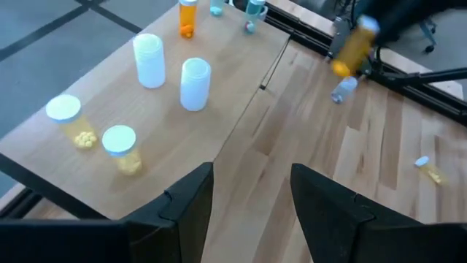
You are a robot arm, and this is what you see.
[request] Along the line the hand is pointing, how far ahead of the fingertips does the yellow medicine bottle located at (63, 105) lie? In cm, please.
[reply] around 10.2 cm
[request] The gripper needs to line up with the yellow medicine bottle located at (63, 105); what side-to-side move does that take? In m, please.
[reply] left 0.159 m
